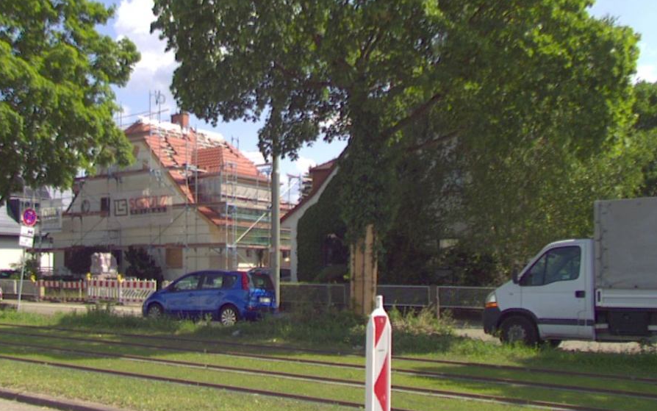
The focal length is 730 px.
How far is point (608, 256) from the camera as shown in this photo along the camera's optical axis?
14.3 meters

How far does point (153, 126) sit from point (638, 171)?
1070 inches

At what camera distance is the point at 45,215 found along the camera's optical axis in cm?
4211

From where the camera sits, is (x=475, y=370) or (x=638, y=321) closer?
(x=475, y=370)

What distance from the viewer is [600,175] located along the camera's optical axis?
22994mm

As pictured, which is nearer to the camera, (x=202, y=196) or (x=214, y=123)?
(x=214, y=123)

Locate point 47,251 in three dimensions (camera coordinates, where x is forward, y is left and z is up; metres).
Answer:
(50.64, 20.34, -3.14)

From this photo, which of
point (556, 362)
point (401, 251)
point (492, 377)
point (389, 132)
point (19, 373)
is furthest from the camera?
point (401, 251)

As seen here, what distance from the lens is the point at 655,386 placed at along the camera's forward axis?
10.5 m

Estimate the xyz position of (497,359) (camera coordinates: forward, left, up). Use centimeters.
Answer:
(1304, -278, -254)

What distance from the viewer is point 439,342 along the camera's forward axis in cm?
1454

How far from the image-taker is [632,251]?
46.3ft

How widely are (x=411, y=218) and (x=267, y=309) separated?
1008cm

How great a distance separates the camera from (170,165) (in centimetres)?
3961

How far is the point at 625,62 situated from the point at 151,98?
28.0 m

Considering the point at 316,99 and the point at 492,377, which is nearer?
the point at 492,377

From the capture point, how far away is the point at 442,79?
14.9 m

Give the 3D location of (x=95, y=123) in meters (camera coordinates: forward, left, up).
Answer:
(24.56, 8.01, 2.81)

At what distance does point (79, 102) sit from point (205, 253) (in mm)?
13666

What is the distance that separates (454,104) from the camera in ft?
67.4

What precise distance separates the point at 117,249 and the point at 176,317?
70.0 ft

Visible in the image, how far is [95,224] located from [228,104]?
970 inches

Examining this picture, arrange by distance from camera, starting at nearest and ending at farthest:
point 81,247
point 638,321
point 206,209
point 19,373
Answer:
point 19,373 → point 638,321 → point 206,209 → point 81,247
